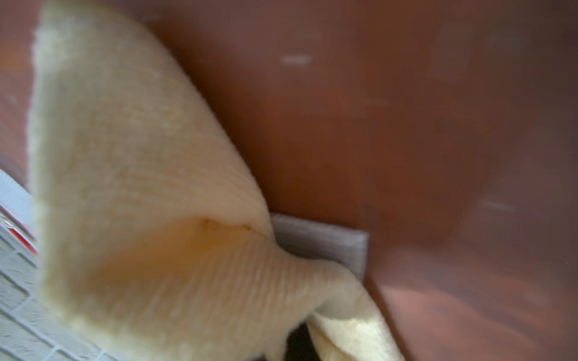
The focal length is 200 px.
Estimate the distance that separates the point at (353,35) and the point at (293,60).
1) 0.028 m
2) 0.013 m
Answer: 2
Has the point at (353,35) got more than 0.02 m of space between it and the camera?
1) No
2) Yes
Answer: 2
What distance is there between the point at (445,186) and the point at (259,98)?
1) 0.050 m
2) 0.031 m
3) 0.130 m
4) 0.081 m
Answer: 1
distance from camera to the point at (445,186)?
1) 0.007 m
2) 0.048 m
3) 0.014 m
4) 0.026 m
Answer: 2
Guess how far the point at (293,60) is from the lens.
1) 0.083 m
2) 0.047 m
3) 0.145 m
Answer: 2
